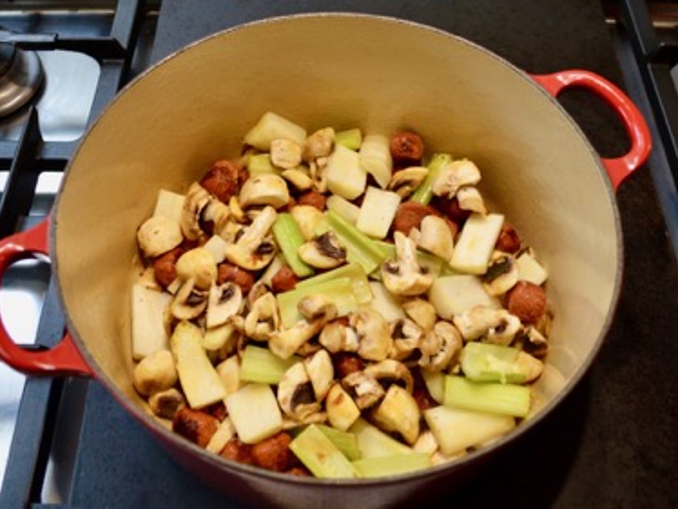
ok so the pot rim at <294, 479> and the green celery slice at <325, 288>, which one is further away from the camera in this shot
The green celery slice lies farther out.
